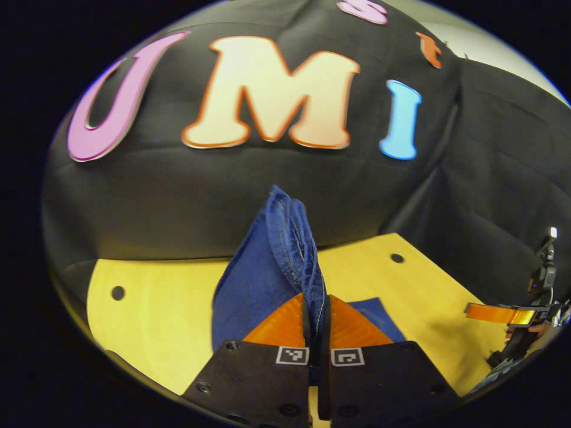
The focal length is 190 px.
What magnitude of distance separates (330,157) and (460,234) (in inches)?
24.43

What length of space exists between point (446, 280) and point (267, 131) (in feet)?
2.448

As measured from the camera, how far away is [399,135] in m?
0.387

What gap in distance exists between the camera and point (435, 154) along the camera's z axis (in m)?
0.456

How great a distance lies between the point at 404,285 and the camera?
461 millimetres

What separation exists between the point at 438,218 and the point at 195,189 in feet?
2.725

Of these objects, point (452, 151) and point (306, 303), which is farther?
point (452, 151)

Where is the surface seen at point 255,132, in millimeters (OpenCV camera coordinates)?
(-59, -163, 311)

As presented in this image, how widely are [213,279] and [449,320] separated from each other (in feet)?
2.222

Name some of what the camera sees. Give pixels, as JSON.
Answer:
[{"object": "counter", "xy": [148, 296]}]

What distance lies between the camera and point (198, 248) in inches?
16.68

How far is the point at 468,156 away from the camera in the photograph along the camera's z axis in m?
0.406

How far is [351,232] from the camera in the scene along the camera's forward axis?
21.57 inches

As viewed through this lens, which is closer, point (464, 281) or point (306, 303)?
point (306, 303)

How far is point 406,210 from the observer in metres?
0.587

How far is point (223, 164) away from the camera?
323 mm

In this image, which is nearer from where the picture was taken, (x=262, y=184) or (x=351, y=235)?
(x=262, y=184)

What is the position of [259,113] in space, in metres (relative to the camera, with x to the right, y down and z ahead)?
(-0.055, -0.200, 0.292)
